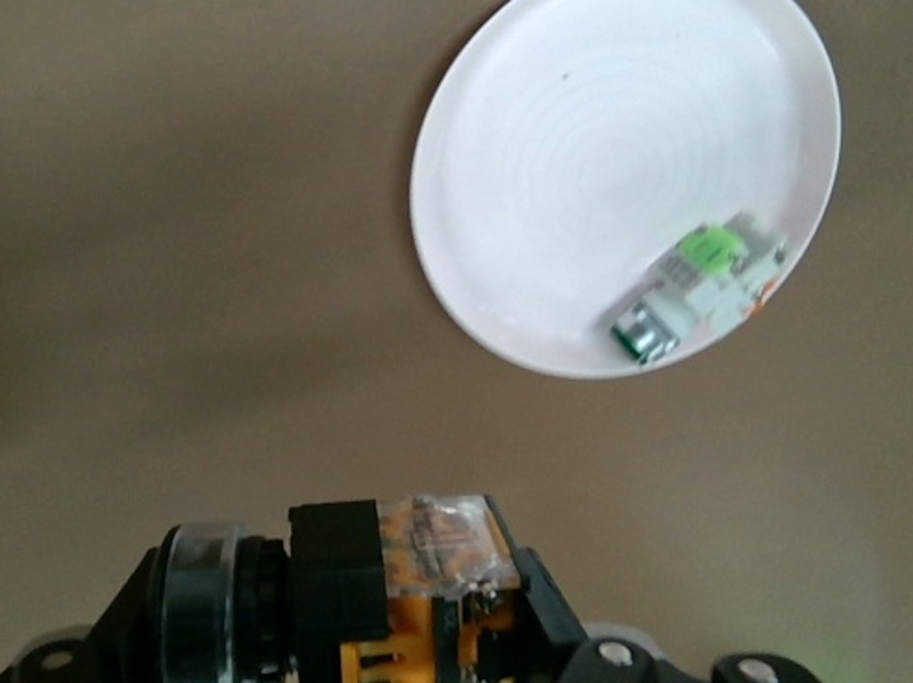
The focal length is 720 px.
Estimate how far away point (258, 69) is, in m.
0.290
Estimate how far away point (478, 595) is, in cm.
12.2
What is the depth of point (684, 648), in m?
0.462
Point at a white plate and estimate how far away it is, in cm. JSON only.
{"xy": [649, 97], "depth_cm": 30.5}
